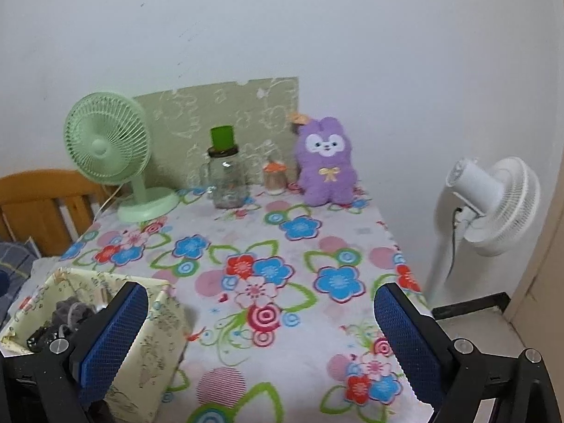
Would pushing the purple plush rabbit located at 328,177 toward the green fan located at 106,135 send it rightward in this image?
no
An arrow in the image starts at the green fan located at 106,135 and ends at the purple plush rabbit located at 328,177. Ignoring vertical movement, which way does it point, left or right?
right
